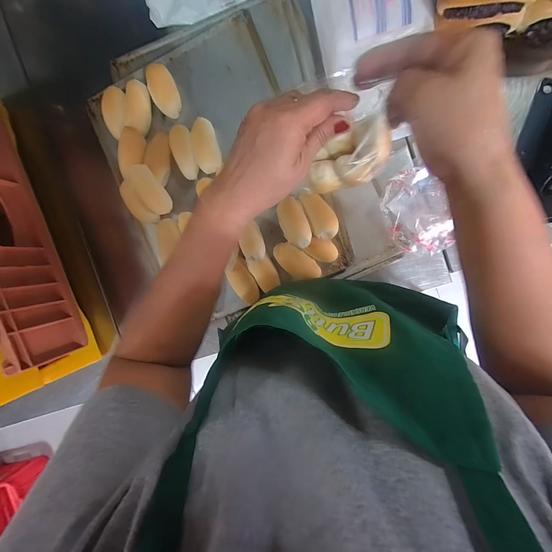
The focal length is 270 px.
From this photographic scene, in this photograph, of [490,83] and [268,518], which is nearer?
[268,518]

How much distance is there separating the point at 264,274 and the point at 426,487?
13.43 inches

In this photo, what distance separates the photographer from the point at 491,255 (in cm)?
20.1

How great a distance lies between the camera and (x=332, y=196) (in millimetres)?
446

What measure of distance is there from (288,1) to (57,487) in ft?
2.073

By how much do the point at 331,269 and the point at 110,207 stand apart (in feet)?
1.842

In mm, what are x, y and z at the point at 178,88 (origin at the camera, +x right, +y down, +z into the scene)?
(-168, -321, 463)

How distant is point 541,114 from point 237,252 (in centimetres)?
50.1

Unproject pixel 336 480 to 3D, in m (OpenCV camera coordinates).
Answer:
(0.032, 0.108, 0.142)

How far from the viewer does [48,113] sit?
53.2 cm

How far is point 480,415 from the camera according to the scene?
156mm

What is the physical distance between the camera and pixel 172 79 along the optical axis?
0.444 meters

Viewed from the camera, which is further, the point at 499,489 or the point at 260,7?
the point at 260,7

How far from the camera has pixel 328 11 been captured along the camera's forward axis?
0.390 m

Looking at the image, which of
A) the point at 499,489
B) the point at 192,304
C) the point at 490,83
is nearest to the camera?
the point at 499,489

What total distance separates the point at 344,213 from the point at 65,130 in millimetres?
597

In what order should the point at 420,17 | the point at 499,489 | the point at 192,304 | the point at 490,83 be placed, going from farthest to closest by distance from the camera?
the point at 420,17 → the point at 192,304 → the point at 490,83 → the point at 499,489

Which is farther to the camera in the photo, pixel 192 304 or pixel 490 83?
pixel 192 304

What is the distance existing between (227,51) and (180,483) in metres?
0.567

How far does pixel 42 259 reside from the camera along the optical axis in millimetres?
443

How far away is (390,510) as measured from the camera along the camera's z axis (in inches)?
5.29

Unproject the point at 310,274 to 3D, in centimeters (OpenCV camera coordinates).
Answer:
(5.6, -0.2, 43.6)

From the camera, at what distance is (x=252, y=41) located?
0.435 meters
